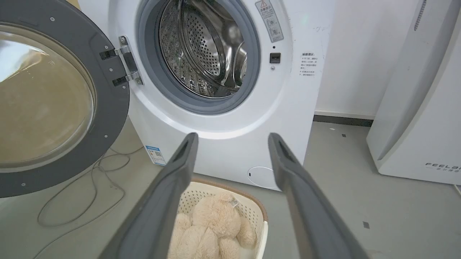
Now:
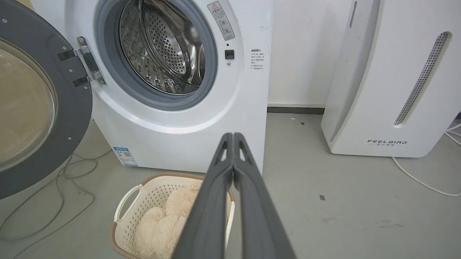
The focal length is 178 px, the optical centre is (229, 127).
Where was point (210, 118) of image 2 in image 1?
[245, 125]
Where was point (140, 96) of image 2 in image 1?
[175, 98]
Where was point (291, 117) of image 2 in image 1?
[331, 127]
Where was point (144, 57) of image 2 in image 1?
[180, 57]
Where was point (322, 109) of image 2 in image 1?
[370, 121]
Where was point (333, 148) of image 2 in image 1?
[381, 167]
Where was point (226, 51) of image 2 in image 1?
[271, 54]
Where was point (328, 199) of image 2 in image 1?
[373, 228]
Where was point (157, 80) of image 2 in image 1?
[191, 81]
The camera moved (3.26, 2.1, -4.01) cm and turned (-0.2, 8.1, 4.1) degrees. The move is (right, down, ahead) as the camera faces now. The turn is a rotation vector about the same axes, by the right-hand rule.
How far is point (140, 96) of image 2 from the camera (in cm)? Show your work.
In image 1: (175, 98)
Lens distortion: small
Corrected for the turn = (175, 98) rotated by (0.2, -8.1, -4.1) degrees = (144, 101)
Disparity in y = 101 - 96 = 5 px, too small to triangulate
Depth: about 56.0 cm
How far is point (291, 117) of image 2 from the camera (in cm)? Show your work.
In image 1: (331, 127)
Lens distortion: small
Corrected for the turn = (331, 127) rotated by (0.2, -8.1, -4.1) degrees = (300, 120)
Disparity in x = 300 - 291 = 9 px, too small to triangulate
Depth: about 102.7 cm
